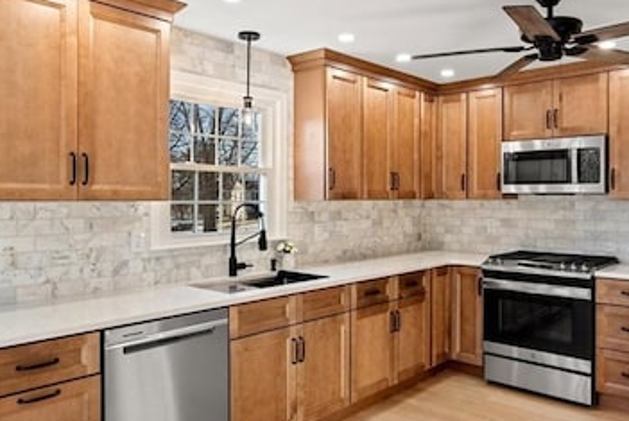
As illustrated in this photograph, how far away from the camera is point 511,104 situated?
458cm

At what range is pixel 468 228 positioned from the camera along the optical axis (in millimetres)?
5336

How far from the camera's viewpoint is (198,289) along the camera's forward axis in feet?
10.6

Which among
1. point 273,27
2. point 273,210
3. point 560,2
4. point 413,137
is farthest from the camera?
point 413,137

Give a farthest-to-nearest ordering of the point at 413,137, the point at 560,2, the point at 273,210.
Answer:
the point at 413,137, the point at 273,210, the point at 560,2

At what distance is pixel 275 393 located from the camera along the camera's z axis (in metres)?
3.20

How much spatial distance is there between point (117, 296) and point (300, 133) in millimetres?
1809

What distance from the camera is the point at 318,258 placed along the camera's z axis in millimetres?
4415

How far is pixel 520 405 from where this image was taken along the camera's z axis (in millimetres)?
3969

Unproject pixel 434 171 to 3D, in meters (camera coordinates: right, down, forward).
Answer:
(1.09, -0.36, 5.10)

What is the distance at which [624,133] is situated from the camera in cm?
397

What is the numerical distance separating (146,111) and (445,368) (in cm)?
328

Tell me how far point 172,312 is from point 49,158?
2.92 ft

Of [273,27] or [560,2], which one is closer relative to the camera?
[560,2]

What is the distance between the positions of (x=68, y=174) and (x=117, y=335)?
78 centimetres

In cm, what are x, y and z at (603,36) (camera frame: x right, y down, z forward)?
(132, -80, 255)

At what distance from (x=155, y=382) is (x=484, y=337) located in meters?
2.70

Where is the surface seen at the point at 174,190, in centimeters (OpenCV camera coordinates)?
(-86, -12, 353)

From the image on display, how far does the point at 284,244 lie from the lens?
396cm

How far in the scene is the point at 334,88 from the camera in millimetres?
4110

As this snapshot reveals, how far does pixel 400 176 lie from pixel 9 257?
298cm

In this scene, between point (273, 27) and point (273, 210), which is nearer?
point (273, 27)

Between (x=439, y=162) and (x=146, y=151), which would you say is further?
(x=439, y=162)
